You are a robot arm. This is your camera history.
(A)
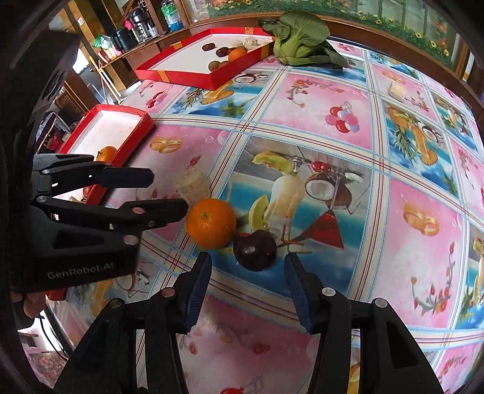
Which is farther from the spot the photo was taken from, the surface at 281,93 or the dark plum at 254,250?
the surface at 281,93
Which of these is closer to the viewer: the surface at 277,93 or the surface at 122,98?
the surface at 277,93
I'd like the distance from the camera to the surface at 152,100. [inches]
10.0 inches
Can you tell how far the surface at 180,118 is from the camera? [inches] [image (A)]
8.4 inches
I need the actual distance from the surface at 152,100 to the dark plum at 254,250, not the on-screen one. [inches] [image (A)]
12.0 inches
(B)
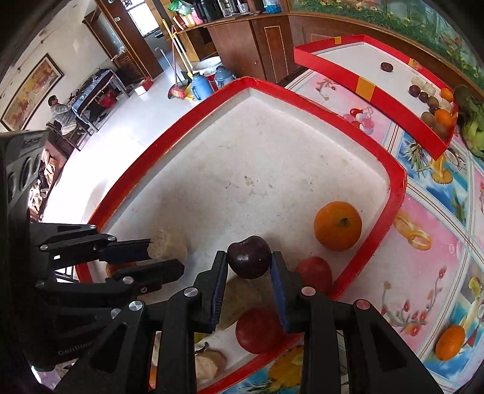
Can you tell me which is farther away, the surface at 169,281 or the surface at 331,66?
the surface at 331,66
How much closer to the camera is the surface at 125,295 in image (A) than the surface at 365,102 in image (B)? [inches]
1.8 inches
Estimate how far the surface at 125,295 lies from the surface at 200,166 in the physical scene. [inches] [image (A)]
5.8 inches
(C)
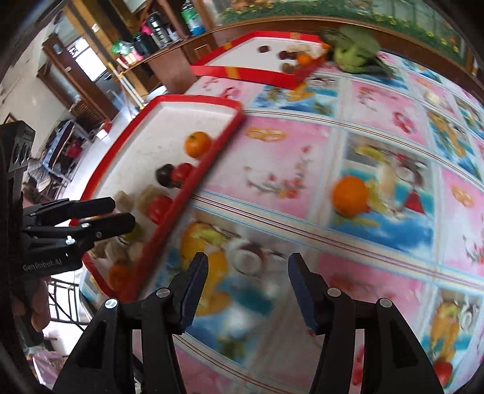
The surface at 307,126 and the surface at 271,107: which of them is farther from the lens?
the surface at 271,107
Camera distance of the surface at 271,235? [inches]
6.7 inches
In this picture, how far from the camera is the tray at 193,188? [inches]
7.9 inches
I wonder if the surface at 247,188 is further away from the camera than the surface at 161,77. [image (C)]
no
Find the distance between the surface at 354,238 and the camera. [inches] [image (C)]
5.8 inches
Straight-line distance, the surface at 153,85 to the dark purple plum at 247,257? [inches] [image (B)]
128.1 inches
